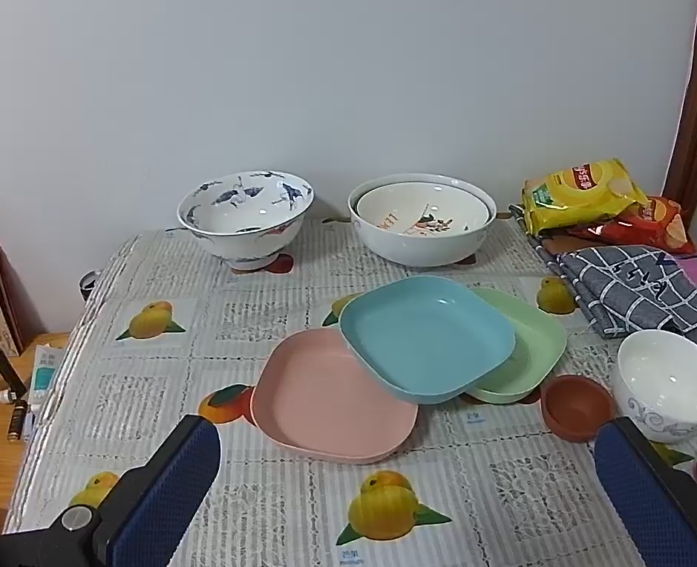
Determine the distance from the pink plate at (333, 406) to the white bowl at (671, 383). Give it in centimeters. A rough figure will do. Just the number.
34
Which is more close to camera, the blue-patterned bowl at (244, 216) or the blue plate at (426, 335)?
blue plate
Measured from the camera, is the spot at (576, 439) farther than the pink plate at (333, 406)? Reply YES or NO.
NO
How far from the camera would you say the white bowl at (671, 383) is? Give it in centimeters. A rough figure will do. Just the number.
37
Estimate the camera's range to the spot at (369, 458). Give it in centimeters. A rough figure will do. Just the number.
34
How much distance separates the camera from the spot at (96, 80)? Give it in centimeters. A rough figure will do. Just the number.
55
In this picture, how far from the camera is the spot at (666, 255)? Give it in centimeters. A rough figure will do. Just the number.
51
